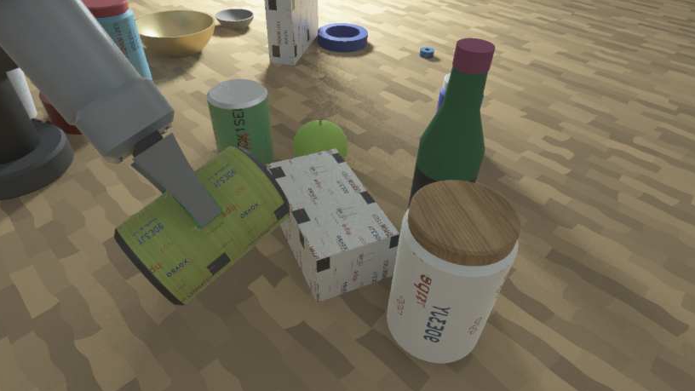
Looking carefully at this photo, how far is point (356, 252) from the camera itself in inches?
15.51

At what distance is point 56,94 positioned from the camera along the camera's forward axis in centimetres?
26.2

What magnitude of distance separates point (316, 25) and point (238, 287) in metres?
0.702

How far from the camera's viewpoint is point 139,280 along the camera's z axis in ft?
1.414

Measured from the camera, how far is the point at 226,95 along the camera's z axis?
50.8 centimetres

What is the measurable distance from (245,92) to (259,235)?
259 mm

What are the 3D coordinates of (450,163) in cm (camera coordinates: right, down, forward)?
(9.0, -2.8, 37.1)

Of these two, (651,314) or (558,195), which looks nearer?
(651,314)

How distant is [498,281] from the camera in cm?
30.6

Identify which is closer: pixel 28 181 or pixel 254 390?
pixel 254 390

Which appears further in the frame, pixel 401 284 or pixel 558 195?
pixel 558 195

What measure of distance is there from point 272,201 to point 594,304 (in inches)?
13.60

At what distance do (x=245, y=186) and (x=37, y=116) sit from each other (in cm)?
56.7

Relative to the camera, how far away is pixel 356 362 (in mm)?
373

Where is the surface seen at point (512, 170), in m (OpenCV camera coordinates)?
(0.233, -0.035, 0.598)

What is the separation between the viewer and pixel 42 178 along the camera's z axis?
526 mm

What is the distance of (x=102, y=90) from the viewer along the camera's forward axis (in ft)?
0.867
